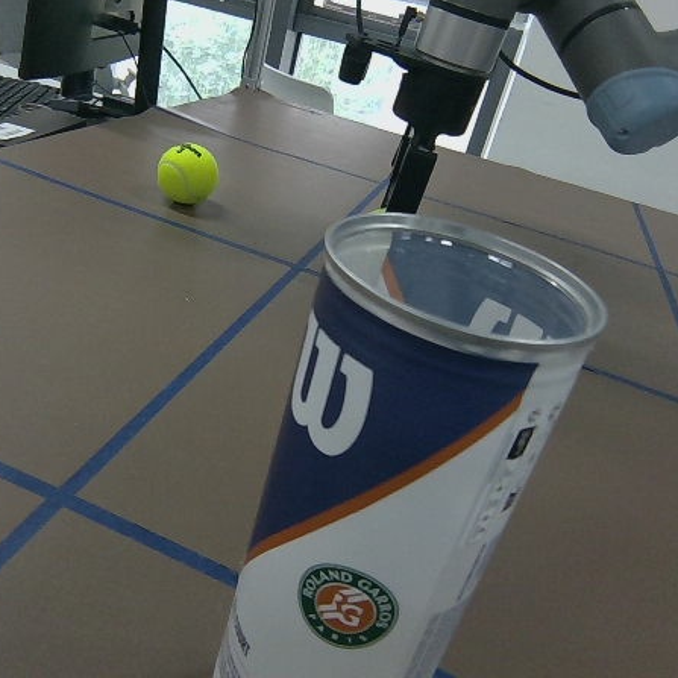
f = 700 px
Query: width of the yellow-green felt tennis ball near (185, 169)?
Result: 65 millimeters
